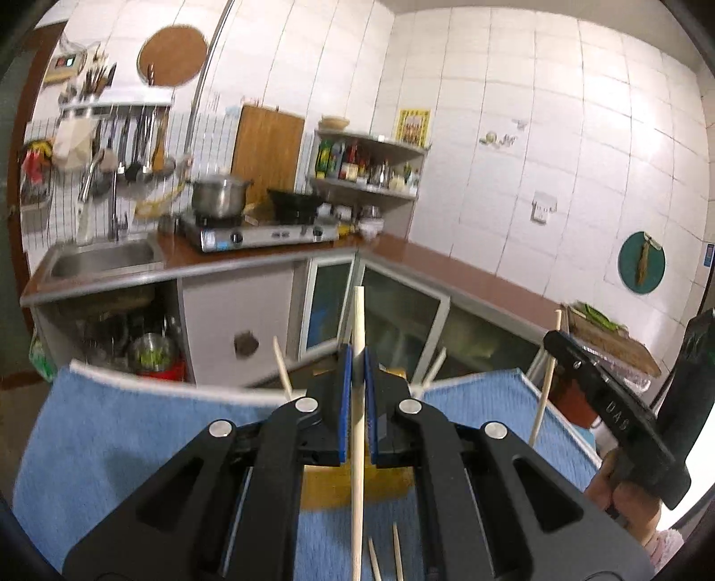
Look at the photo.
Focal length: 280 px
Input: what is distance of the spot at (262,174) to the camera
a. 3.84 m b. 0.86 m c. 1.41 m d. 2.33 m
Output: c
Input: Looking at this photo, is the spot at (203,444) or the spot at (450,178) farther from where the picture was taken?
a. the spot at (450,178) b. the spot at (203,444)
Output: a
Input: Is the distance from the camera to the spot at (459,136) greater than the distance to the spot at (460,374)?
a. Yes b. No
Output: a
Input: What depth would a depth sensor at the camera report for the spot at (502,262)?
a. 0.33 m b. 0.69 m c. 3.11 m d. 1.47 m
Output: d
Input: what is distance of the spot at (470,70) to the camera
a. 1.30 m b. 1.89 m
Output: a
